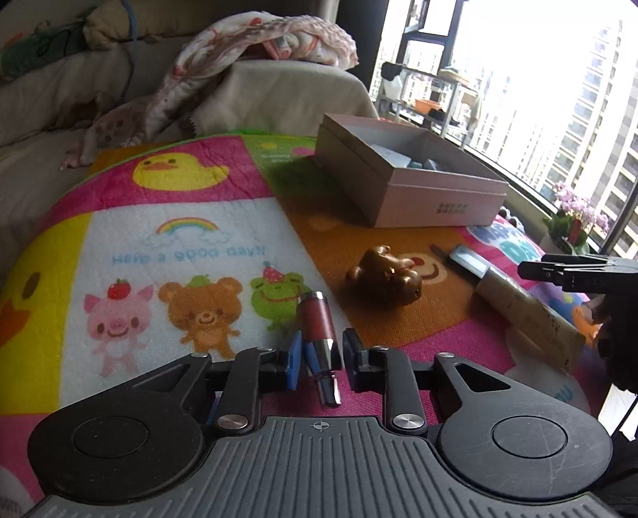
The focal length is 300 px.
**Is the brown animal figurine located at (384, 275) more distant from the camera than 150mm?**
Yes.

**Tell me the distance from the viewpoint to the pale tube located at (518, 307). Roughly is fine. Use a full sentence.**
The photo places the pale tube located at (518, 307) at a depth of 214mm.

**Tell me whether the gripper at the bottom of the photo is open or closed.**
The gripper is open, with a gap between its two jaws.

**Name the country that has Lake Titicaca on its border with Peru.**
Bolivia shares Lake Titicaca with Peru.

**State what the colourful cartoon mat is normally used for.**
It is normally used as a soft surface for children to play on.

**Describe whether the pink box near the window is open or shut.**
Open at the top

